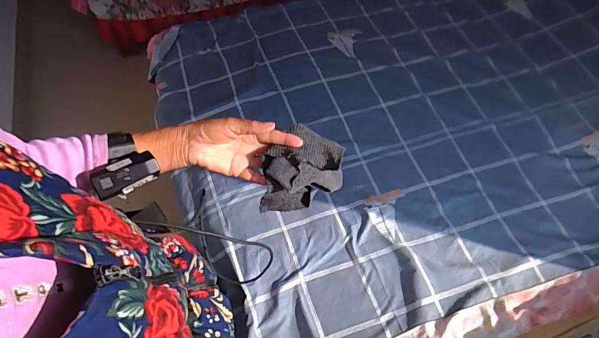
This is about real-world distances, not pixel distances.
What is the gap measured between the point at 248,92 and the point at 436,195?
0.558 meters

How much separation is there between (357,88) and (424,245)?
459 mm

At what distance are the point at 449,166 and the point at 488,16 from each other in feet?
2.045

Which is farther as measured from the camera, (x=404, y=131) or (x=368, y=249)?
(x=404, y=131)

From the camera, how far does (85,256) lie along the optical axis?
217 millimetres

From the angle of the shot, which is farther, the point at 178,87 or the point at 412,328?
the point at 178,87

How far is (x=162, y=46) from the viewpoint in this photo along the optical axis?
115.4cm

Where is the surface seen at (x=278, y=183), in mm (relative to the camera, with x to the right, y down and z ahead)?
(-29, 19, 509)

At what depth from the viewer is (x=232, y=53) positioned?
1.135m

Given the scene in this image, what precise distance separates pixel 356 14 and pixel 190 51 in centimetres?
54.3

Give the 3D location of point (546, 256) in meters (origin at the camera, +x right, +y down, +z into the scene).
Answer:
(0.554, 0.197, 0.851)

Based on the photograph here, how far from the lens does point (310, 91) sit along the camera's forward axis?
104.4 cm

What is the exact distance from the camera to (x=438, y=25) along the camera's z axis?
48.15 inches

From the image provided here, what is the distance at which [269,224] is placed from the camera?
865 mm

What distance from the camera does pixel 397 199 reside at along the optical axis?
2.950 ft

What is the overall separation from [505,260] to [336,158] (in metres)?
0.568

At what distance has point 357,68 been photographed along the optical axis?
1104 millimetres

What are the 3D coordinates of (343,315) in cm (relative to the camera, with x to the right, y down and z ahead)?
(9.1, 30.3, 78.3)

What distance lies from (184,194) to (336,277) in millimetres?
416

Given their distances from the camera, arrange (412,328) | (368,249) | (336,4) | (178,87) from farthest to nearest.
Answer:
1. (336,4)
2. (178,87)
3. (368,249)
4. (412,328)

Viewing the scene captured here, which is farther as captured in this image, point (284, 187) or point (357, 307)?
point (357, 307)

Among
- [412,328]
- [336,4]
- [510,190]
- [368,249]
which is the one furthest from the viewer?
[336,4]

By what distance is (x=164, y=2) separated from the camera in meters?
1.692
